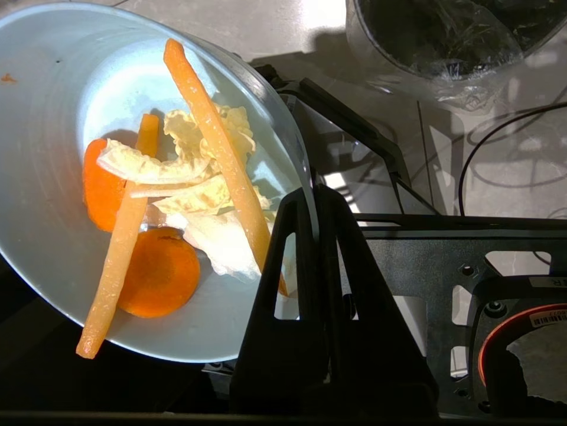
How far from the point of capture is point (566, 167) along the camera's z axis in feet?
2.235

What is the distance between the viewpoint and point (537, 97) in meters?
0.640

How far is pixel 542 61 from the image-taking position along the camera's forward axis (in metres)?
0.616

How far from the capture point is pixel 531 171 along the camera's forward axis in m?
0.702

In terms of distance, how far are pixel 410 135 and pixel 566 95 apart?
25.3 centimetres

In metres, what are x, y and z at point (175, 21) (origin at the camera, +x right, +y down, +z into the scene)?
(-0.219, -0.388, 0.764)

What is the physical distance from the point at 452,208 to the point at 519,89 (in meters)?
0.253

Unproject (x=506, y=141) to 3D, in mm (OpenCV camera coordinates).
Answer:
(406, -131, 690)

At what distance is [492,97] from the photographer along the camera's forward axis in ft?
2.175

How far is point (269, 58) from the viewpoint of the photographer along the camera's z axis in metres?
0.743

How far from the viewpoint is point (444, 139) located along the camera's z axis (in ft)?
2.363

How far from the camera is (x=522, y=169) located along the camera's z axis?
705 mm

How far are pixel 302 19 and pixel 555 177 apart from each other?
548 mm

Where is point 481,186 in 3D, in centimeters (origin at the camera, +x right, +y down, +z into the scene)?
(38.8, -5.3, 74.4)

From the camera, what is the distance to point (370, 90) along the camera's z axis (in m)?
0.715

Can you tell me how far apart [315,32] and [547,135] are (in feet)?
1.485
